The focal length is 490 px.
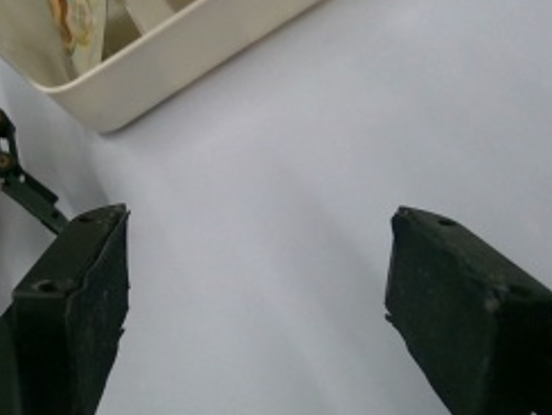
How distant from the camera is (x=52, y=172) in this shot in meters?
0.287

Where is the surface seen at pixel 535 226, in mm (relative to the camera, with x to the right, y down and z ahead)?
(96, 7, 198)

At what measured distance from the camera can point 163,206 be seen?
0.251 metres

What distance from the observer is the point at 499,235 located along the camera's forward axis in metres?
0.200

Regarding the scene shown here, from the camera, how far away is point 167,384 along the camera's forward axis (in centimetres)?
20.4

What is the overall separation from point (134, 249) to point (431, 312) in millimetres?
182

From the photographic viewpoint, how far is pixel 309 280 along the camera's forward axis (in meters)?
0.210

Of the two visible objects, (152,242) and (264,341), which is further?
(152,242)

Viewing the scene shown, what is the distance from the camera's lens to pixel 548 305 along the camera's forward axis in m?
0.073

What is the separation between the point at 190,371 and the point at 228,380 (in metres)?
0.018

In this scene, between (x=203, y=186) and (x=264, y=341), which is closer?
(x=264, y=341)

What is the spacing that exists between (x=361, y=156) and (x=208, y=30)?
0.105m

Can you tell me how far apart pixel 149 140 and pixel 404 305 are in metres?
0.211

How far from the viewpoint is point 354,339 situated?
19.4cm

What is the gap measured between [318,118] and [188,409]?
15.0cm

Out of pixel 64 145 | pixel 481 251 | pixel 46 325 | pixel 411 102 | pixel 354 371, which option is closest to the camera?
pixel 46 325

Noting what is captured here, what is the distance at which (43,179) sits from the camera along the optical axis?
287mm

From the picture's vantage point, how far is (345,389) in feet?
0.609

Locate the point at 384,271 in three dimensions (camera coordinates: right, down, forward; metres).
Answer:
(0.042, 0.026, 0.204)

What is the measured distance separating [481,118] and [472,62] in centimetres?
3.4

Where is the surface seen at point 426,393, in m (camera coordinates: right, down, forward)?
(0.052, 0.065, 0.179)

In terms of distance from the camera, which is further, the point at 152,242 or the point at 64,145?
the point at 64,145

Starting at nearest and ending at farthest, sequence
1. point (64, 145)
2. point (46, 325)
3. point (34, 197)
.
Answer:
point (46, 325) → point (34, 197) → point (64, 145)
